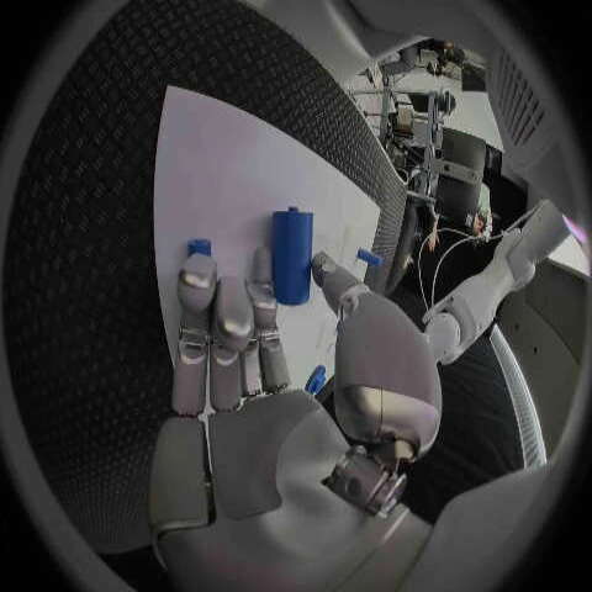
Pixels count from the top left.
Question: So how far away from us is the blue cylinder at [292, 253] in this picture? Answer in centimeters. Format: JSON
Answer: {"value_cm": 12.5}

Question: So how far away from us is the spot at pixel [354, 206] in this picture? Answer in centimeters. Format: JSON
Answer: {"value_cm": 22.8}

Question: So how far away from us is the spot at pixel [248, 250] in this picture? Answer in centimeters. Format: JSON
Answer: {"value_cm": 12.8}

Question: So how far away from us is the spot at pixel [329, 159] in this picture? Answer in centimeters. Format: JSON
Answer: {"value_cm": 16.1}

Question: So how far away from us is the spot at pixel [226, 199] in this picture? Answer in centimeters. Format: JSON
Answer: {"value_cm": 10.1}

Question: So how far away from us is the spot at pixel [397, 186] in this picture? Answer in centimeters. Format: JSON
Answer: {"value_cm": 39.4}

